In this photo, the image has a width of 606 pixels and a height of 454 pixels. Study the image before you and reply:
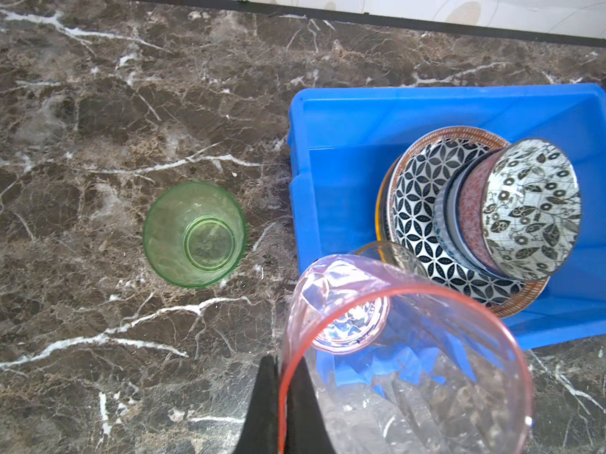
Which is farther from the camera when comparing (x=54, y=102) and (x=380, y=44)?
(x=380, y=44)

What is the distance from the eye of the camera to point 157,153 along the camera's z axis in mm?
293

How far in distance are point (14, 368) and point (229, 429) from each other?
0.743 ft

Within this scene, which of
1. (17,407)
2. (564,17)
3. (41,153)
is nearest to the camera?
(17,407)

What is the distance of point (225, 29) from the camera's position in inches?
13.20

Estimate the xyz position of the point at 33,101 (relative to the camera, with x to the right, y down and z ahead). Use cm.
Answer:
(-31.4, -13.7, 26.9)

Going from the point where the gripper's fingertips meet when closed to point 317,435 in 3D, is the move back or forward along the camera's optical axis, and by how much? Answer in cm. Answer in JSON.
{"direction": "back", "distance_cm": 3.2}

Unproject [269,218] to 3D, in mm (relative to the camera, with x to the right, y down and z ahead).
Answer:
(-42, -9, 312)

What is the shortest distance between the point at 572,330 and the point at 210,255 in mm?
361

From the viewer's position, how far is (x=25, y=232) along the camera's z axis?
0.820 feet

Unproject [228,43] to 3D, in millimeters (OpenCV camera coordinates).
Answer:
(-100, -231, 334)

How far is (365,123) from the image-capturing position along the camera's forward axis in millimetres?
290

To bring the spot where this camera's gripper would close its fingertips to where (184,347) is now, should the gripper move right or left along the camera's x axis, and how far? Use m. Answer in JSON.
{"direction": "left", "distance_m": 0.122}

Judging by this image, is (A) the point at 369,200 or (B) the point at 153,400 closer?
(B) the point at 153,400

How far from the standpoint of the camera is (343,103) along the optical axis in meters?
0.249

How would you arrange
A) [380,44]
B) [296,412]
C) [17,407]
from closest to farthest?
1. [296,412]
2. [17,407]
3. [380,44]

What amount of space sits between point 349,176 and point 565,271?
0.297 meters

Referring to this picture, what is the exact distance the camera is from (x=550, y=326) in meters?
0.259

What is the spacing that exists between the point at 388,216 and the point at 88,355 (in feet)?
1.127

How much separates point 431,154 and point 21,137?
478 millimetres

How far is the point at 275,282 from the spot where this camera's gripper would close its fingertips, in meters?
0.210

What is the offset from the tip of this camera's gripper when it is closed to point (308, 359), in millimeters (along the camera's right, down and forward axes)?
(11, 7, 26)

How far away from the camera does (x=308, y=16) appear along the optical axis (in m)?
0.370

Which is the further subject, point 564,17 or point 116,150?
point 564,17

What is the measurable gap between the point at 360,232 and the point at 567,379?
13.04 inches

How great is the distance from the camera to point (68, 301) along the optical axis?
250 mm

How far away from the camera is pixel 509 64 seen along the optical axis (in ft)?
1.411
